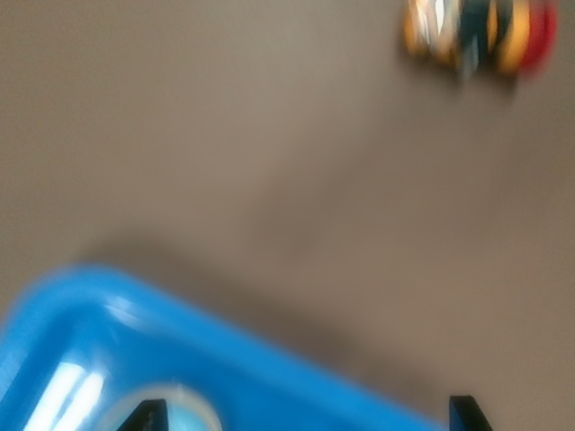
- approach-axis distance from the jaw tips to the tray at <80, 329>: 7.4 cm
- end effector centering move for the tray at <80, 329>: left 11.8 cm / up 0.3 cm
